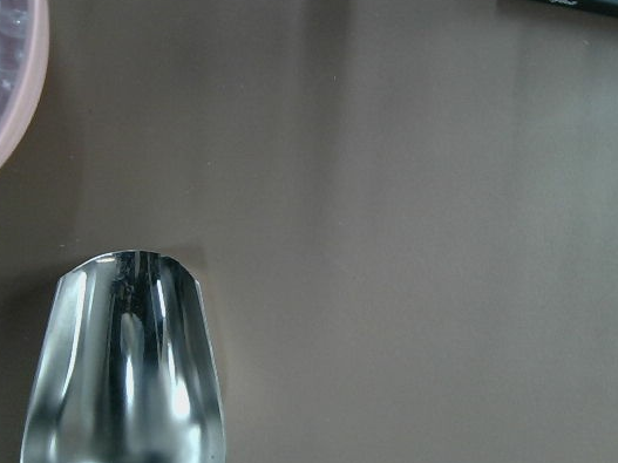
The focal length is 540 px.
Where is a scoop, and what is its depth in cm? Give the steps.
Pixel: (124, 438)
Edge pixels: (33, 388), (218, 388)
Size in pixels = 218 - 33 = 185 px
True size ~ 8.8 cm
Distance = focal length * true size / size in pixels = 540 * 8.8 / 185 = 25.7 cm
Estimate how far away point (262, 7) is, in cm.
28.5
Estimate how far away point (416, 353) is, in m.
0.309
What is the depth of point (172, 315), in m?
0.276
